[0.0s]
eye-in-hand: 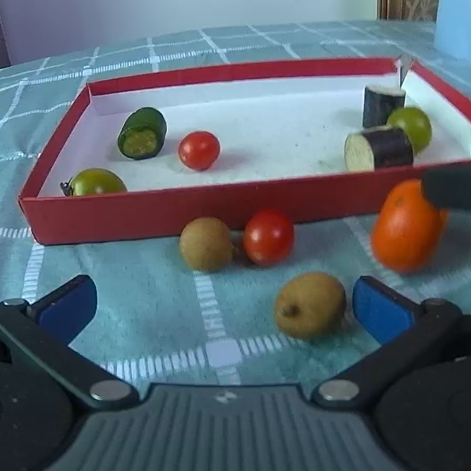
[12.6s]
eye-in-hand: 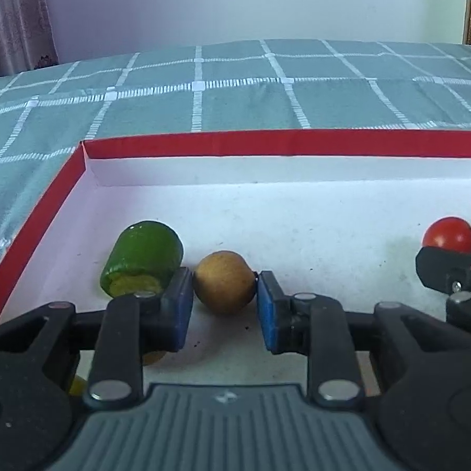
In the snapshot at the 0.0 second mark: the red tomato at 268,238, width 0.025 m
